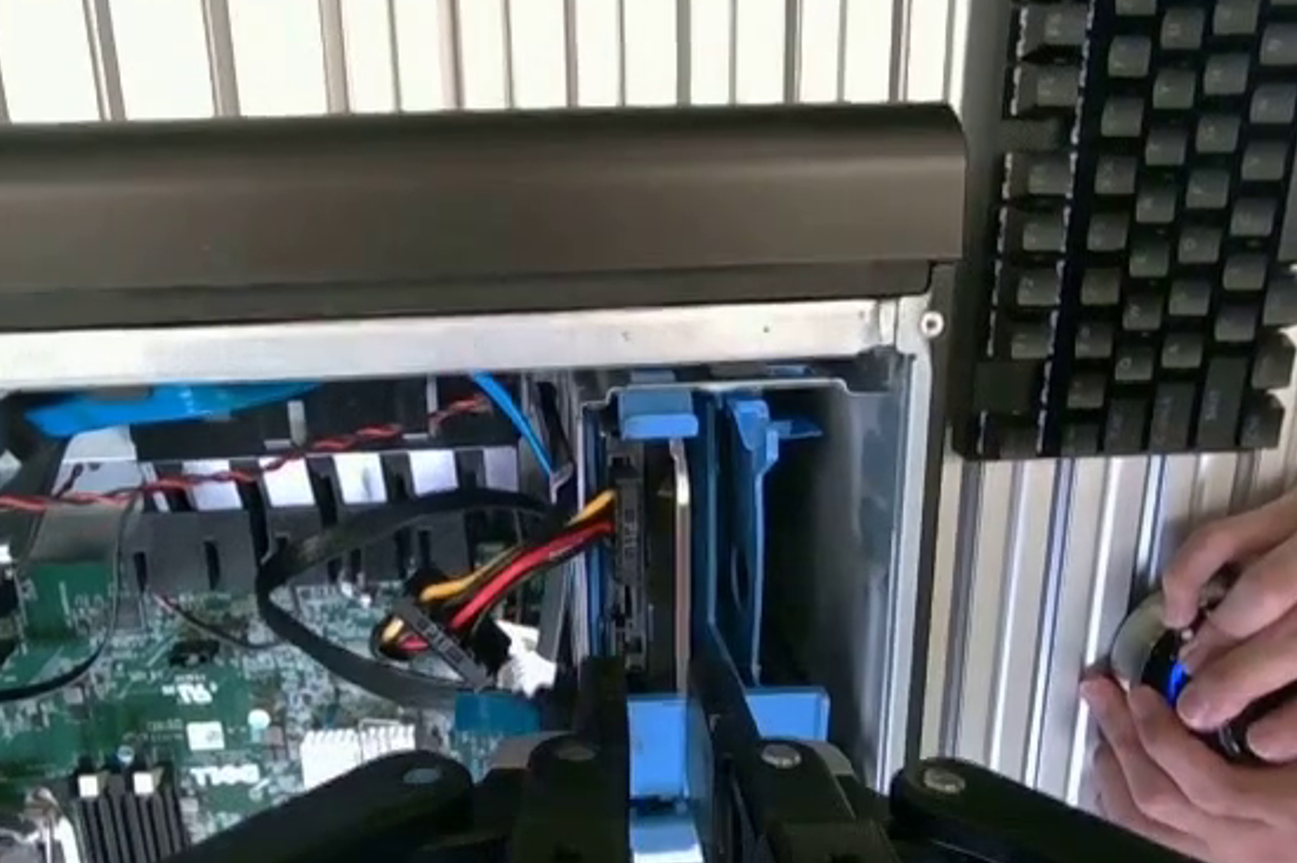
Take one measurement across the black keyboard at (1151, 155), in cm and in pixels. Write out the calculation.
Actual size ≈ 10.3 cm
Edge pixels: (1004, 139), (1292, 171)
Size in pixels = √((1292 - 1004)² + (171 - 139)²) = 290 px
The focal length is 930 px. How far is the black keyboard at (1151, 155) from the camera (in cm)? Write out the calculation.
Depth = focal length · actual size / size in pixels = 930 · 10.3 / 290 = 33.0 cm
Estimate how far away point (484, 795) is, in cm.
10.5
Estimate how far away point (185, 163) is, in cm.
17.0
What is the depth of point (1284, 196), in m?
0.329
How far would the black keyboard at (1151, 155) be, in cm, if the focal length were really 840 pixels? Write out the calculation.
Depth = focal length · actual size / size in pixels = 840 · 10.3 / 290 = 29.8 cm
